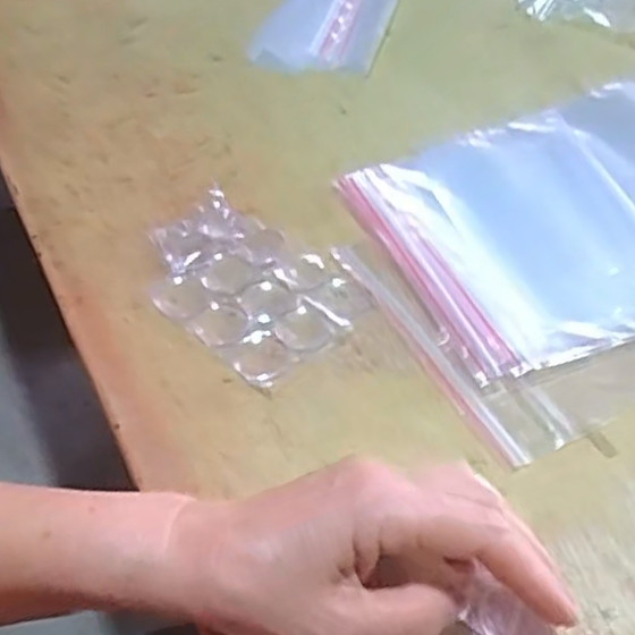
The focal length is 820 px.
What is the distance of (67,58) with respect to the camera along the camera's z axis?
62.3 cm

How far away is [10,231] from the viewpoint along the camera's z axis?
1471mm

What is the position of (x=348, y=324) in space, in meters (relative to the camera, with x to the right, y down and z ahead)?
(0.016, 0.005, 0.449)

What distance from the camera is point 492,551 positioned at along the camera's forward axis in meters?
0.288

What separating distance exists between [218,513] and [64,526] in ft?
0.195

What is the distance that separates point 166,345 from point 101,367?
0.037m

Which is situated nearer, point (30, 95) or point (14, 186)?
point (14, 186)

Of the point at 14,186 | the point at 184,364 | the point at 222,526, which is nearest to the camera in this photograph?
the point at 222,526

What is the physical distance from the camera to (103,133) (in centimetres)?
56.5

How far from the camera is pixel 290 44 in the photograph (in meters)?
0.633

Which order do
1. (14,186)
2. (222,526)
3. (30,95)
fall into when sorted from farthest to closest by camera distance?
(30,95)
(14,186)
(222,526)

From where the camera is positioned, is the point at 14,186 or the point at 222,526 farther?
the point at 14,186

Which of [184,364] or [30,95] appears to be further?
[30,95]

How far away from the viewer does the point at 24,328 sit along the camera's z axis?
4.787ft

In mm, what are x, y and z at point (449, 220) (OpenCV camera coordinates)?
(78, -57, 502)

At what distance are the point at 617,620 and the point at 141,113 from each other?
17.22 inches

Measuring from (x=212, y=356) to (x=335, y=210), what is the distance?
0.141 m

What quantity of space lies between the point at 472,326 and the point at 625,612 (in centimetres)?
16.0

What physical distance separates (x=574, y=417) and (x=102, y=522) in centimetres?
23.4

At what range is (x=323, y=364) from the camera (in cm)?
43.1

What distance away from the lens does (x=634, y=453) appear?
400mm

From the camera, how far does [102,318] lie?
440 millimetres

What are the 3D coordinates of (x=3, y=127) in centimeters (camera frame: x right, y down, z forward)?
(-21.9, -13.1, 56.7)
